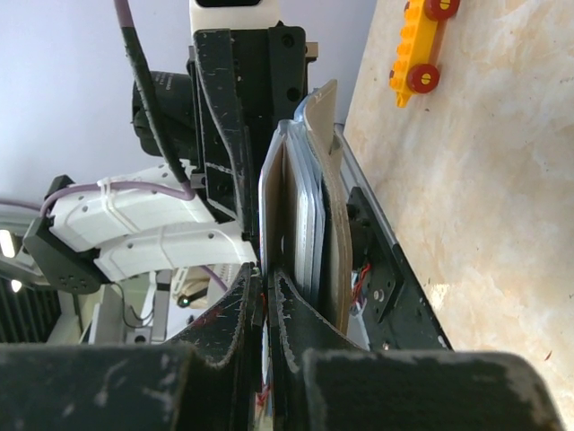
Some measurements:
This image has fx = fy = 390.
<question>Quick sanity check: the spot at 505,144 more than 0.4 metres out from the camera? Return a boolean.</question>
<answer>false</answer>
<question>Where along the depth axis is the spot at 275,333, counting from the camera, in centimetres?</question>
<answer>Maybe 8.4 centimetres.</answer>
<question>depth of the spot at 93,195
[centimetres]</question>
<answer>Close to 40.4 centimetres.</answer>
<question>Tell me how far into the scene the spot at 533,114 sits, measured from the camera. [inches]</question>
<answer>Somewhere near 9.9 inches.</answer>
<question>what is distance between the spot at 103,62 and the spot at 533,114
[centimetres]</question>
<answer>Best guess: 62.2 centimetres.</answer>
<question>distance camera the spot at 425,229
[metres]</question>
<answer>About 0.371 metres from the camera.</answer>
